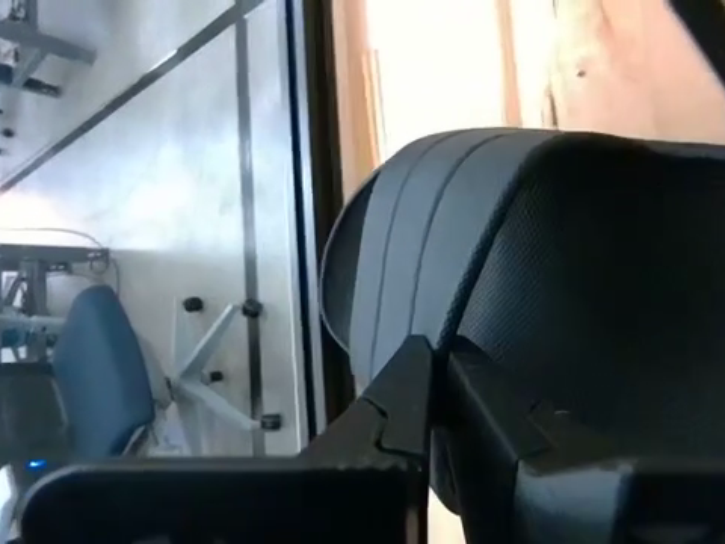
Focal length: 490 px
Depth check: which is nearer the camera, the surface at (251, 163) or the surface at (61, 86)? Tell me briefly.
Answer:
The closer one is the surface at (251, 163).
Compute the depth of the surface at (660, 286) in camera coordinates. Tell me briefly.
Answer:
Estimated at 0.13 metres.
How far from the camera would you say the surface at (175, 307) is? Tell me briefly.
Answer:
Around 2.02 metres.
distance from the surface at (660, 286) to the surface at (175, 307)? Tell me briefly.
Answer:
Best guess: 2.07 metres.
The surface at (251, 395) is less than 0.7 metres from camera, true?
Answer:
No
